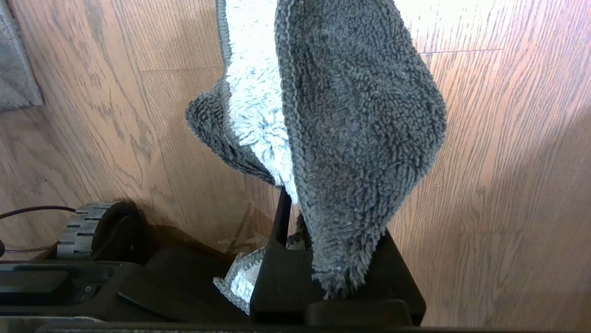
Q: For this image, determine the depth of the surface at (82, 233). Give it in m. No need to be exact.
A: 0.42 meters.
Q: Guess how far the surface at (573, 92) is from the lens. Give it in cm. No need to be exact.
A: That's 42 centimeters.
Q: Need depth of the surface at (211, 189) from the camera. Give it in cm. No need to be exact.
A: Looks like 51 centimeters.
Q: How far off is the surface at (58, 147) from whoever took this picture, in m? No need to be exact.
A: Estimated at 0.48 meters.
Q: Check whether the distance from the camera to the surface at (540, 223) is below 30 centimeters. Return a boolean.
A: false
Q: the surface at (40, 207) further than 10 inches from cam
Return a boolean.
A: true
